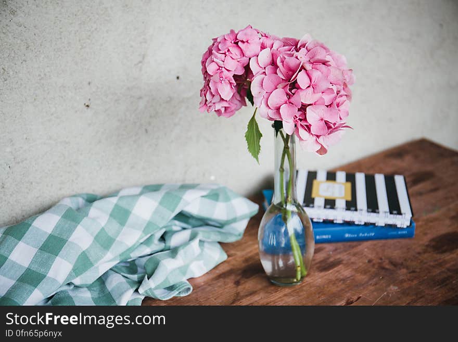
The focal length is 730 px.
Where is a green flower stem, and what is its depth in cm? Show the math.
Position in the image: (287, 212)
Edge pixels: (281, 131), (299, 280)
Size in pixels = sqrt((299 - 281)^2 + (280 - 131)^2) = 150 px
Real size: about 21.9 cm
Depth = focal length * real size / size in pixels = 730 * 21.9 / 150 = 106.6 cm
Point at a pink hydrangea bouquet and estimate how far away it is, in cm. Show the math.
Position in the image: (292, 111)
Edge pixels: (269, 34), (298, 282)
Size in pixels = sqrt((298 - 269)^2 + (282 - 34)^2) = 250 px
Real size: about 32.8 cm
Depth = focal length * real size / size in pixels = 730 * 32.8 / 250 = 95.8 cm
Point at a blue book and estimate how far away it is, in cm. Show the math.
Position in the image: (351, 229)
Edge pixels: (264, 208), (412, 236)
Size in pixels = sqrt((412 - 264)^2 + (236 - 208)^2) = 151 px
Real size: about 24.8 cm
Depth = focal length * real size / size in pixels = 730 * 24.8 / 151 = 119.9 cm
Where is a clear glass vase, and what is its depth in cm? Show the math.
Position in the image: (285, 223)
Edge pixels: (281, 129), (285, 285)
Size in pixels = sqrt((285 - 281)^2 + (285 - 129)^2) = 156 px
Real size: about 22.9 cm
Depth = focal length * real size / size in pixels = 730 * 22.9 / 156 = 107.2 cm
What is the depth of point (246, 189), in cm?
135.5
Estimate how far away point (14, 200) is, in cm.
110.2
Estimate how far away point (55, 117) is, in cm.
110.2
